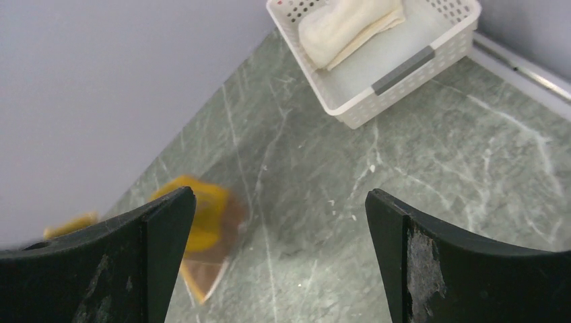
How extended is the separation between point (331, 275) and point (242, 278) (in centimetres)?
16.3

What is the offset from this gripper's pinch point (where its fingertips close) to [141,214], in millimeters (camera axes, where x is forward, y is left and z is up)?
(-45, 48, -1)

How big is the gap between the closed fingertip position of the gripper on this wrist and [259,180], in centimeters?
38.1

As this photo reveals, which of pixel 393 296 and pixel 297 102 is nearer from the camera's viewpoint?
pixel 393 296

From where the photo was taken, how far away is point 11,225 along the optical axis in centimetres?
67.4

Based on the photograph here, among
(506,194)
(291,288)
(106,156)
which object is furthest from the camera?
(106,156)

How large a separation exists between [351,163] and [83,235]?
0.387 m

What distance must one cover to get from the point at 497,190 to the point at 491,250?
33.1cm

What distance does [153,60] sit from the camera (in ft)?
1.827

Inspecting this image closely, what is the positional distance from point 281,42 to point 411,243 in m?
0.572

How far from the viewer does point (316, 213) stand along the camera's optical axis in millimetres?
449

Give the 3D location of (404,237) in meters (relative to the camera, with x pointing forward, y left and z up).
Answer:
(0.099, -0.039, -0.026)

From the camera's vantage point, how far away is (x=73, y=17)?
45.1 cm

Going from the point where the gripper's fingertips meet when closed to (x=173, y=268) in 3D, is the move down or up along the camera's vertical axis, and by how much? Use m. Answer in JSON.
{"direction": "down", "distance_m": 0.027}

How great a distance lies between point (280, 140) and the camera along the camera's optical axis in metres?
0.526

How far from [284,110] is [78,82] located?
0.375 m

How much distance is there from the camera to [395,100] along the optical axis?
0.423 m

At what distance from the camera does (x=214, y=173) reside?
592mm

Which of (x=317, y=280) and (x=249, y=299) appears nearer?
(x=317, y=280)

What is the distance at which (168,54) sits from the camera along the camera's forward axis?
1.841 ft

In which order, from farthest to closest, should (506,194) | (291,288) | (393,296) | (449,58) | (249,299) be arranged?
(249,299) > (291,288) > (449,58) > (506,194) > (393,296)

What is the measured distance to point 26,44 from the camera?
17.66 inches

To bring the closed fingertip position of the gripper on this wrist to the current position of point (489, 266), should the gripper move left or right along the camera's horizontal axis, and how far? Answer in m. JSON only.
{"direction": "right", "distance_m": 0.044}

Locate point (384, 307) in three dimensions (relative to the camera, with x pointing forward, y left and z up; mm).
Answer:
(363, -117, -185)

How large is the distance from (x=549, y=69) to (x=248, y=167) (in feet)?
1.496

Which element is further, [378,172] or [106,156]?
[106,156]

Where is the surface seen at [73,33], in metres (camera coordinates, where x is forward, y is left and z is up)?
(0.467, 0.351, 0.204)
